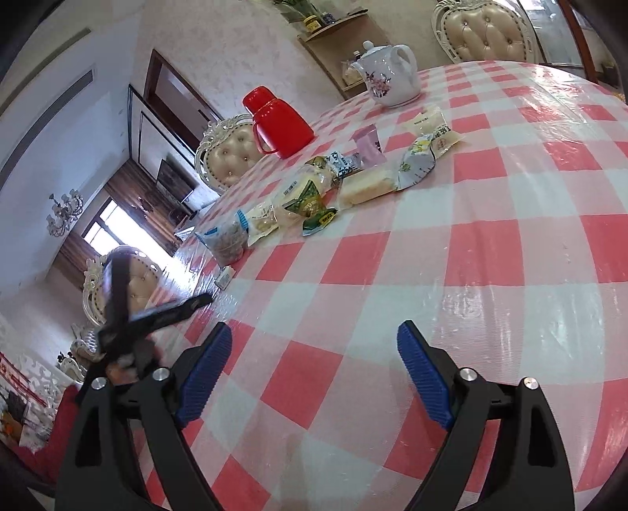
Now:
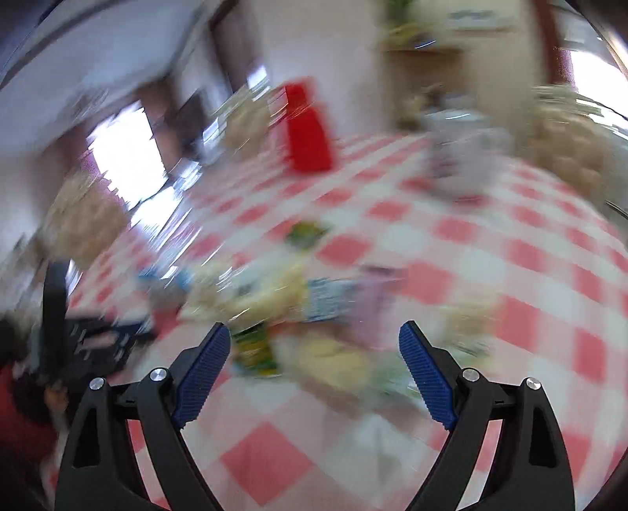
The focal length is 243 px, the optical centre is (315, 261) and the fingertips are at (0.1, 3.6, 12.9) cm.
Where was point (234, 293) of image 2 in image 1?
[282, 197]
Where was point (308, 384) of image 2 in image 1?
[359, 201]
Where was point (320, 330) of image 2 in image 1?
[349, 175]
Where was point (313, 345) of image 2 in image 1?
[349, 183]
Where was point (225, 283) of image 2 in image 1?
[273, 203]
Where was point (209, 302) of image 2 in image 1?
[266, 225]
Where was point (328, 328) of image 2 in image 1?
[353, 173]
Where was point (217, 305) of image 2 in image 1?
[274, 218]
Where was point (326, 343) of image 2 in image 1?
[356, 179]
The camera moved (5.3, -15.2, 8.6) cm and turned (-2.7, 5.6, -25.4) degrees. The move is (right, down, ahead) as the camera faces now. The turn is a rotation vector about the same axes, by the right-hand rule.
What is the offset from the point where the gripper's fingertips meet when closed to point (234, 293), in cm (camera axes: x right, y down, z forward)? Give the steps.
In image 1: (282, 197)
Lens distortion: small
Without the rotation = (282, 197) rotated by (2.7, -5.6, 25.4) degrees = (292, 171)
Disparity in y = 171 − 293 = -122 px
Pixels from centre = 171 − 261 = -90 px
Depth = (focal length × move down − pixels from centre × move ahead) / disparity = (243 × (-15.2) − (-90) × 8.6) / (-122) = (-3693.6 − (-774)) / (-122) = -2919.6 / (-122) = 23.9 cm
Right of the camera ≈ -8.3 cm
Down from the camera ≈ 3.3 cm
From the fingertips = (right, down, depth) − fingertips = (-8.3, 3.3, 23.9) − (0.1, 3.6, 12.9) = (-8.4, -0.3, 11.0) cm
Would closing now pinch that exact spot? no
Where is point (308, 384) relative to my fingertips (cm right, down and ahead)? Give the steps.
In image 1: (359, 201)
Lens distortion: too large to triangulate
Estimated depth ≈ 18.0 cm
Right of the camera ≈ -0.6 cm
Down from the camera ≈ 10.1 cm
From the fingertips = (right, down, depth) − fingertips = (-0.6, 10.1, 18.0) − (0.1, 3.6, 12.9) = (-0.7, 6.5, 5.1) cm
Would closing now pinch that exact spot? no
